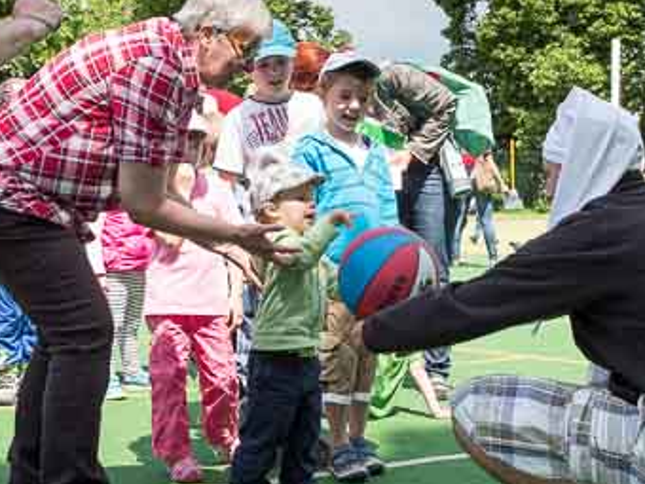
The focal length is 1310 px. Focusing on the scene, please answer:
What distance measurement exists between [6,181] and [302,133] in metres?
2.01

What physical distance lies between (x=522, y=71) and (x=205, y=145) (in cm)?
4076

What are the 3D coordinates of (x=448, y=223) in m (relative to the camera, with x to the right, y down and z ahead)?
(0.84, -0.13, 8.66)

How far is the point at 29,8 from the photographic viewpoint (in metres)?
3.62

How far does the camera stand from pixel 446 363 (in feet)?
26.9

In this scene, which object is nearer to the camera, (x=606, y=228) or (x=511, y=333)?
(x=606, y=228)

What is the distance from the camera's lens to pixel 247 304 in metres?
7.57

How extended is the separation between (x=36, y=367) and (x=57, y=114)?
42.5 inches

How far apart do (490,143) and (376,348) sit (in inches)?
186

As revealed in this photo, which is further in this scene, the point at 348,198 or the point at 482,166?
the point at 482,166

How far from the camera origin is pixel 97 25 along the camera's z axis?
5922cm

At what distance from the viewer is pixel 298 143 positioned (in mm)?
6083

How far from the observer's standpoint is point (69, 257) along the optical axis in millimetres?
4626

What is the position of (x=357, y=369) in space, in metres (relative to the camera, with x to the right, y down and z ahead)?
(0.16, 0.58, 6.04)

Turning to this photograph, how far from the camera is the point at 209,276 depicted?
6.29m

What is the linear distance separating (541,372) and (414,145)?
2.38 m

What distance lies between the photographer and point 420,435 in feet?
22.9

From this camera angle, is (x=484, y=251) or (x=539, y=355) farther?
(x=484, y=251)

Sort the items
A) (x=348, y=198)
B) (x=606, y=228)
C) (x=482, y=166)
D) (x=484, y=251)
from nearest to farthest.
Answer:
(x=606, y=228)
(x=348, y=198)
(x=482, y=166)
(x=484, y=251)

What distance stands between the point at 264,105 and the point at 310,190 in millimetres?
1686

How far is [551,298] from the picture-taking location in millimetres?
3841

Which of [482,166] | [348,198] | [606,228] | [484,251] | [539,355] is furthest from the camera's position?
[484,251]

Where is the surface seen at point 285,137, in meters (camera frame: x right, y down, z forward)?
(-0.20, -0.56, 7.00)
